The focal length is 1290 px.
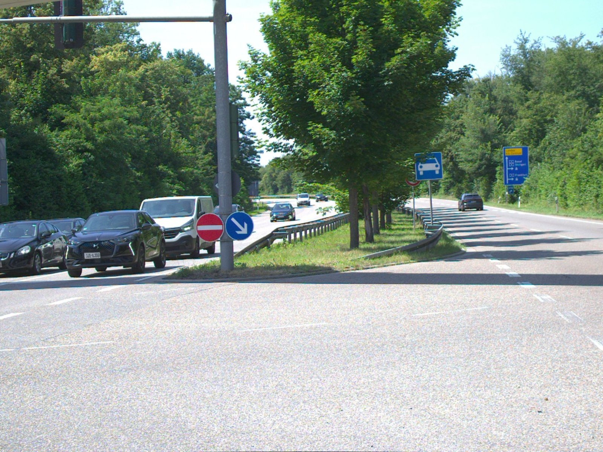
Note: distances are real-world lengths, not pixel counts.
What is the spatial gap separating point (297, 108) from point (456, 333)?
61.6 ft

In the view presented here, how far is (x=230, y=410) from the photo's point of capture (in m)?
9.55

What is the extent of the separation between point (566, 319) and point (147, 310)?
598 cm

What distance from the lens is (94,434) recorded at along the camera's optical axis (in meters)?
8.65

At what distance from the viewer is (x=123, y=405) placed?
390 inches

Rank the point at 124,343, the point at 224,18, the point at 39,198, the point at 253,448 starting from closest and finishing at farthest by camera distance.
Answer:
the point at 253,448, the point at 124,343, the point at 224,18, the point at 39,198

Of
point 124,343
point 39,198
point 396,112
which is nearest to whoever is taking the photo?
point 124,343

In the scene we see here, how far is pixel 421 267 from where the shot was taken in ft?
93.4

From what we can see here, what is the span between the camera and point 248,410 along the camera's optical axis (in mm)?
9561

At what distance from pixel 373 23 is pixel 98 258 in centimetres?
868

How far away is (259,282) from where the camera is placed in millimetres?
24406

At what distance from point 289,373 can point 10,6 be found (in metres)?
17.0

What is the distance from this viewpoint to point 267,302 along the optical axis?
19.6m

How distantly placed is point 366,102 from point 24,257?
9.54 m

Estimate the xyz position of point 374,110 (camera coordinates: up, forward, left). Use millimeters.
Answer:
(2861, 32244, -1816)

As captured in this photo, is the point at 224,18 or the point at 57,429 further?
the point at 224,18

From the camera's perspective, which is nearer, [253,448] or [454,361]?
[253,448]

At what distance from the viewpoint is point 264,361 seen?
1232 cm

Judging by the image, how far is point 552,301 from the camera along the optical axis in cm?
1895

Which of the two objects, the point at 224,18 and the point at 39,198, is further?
the point at 39,198

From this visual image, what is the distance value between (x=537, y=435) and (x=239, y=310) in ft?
32.6

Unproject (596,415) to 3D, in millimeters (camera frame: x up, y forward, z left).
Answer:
(-1332, 9154, -2086)

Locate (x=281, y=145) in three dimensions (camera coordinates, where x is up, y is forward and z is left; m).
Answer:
(2.09, 33.88, 0.53)
